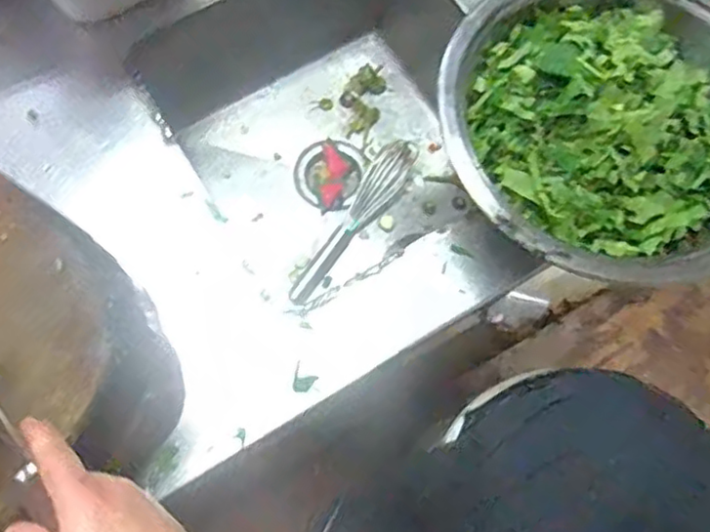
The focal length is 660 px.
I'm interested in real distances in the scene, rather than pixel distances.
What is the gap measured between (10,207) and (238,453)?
1.106 ft

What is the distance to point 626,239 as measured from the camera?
713 millimetres

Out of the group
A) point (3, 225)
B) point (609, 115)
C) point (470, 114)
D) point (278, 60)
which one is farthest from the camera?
point (278, 60)

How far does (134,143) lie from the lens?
0.77 metres

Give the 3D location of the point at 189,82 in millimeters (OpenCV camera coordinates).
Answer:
(-245, -272, 952)

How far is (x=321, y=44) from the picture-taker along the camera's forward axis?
106.1 cm

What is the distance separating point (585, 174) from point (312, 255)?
432mm

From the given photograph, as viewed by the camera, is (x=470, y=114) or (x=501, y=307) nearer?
(x=470, y=114)

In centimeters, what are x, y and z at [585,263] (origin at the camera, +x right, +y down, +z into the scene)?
(22.3, -0.3, 65.9)

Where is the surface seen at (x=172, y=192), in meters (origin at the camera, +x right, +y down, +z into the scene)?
(-0.214, -0.086, 0.752)

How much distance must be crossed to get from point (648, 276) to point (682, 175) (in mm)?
132

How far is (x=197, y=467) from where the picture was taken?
0.67 m

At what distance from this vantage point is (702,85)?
0.78 metres

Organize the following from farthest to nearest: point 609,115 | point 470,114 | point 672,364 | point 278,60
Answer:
point 672,364 > point 278,60 > point 470,114 > point 609,115

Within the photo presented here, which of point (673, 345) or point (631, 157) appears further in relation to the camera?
point (673, 345)

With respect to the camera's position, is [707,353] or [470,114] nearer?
[470,114]

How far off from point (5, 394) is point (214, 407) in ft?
0.82

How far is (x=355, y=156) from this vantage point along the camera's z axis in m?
1.07

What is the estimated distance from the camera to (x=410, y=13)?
107.1 cm

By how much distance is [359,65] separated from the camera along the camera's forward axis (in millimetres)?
1084

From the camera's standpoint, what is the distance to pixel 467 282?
0.75 meters

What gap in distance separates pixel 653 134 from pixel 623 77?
65 millimetres

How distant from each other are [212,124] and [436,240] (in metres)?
0.47
